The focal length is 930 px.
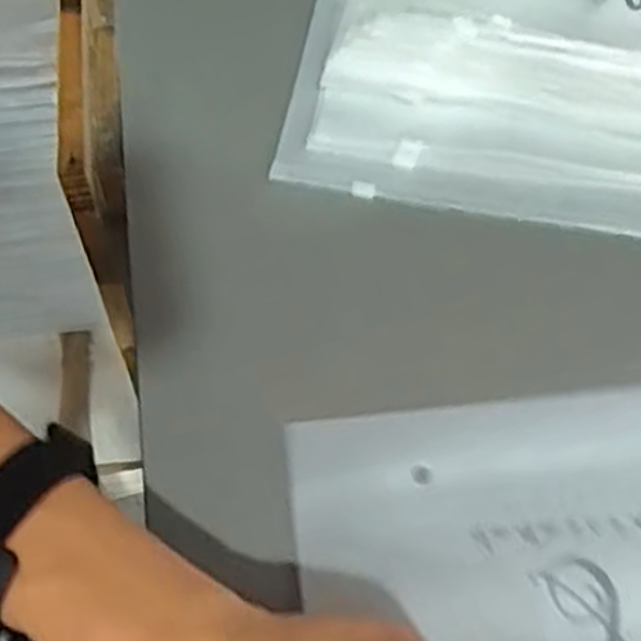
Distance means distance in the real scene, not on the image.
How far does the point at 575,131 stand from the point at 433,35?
0.308ft

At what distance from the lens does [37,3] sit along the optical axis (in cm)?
63.2

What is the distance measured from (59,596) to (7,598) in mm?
19

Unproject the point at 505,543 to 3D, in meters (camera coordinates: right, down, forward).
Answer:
(0.077, 0.094, 0.394)

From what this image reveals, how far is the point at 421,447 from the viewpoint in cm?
41.4

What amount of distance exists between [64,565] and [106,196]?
28.1 centimetres

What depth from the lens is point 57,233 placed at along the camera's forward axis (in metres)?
0.754

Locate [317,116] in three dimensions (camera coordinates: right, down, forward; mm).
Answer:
(-2, -110, 508)

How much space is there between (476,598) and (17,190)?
0.478m

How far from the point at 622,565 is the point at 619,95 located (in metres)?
0.256

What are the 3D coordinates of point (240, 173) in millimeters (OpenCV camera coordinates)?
(-41, -75, 475)

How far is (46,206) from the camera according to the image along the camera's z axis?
0.718m

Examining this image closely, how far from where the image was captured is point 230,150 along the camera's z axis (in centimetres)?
47.3

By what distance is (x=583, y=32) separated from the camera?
0.536 m

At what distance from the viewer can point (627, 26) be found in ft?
1.777

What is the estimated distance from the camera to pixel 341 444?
41.5 cm

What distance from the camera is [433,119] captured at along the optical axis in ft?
1.655

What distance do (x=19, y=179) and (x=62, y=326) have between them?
0.691 ft
